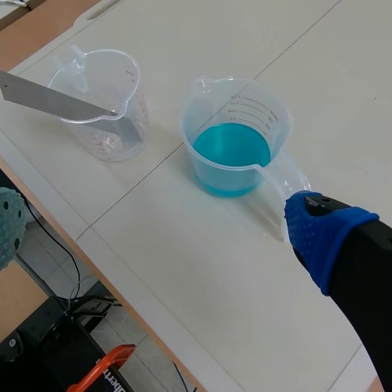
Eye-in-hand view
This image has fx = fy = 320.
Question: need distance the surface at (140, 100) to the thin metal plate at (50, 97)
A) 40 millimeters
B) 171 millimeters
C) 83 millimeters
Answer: C) 83 millimeters

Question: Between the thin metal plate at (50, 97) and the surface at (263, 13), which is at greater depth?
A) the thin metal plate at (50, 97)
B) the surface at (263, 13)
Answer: B) the surface at (263, 13)

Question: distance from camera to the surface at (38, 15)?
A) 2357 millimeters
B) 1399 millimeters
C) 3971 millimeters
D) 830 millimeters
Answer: D) 830 millimeters

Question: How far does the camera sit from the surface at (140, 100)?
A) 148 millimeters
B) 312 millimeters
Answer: B) 312 millimeters

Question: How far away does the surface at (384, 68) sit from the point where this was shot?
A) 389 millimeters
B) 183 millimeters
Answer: A) 389 millimeters

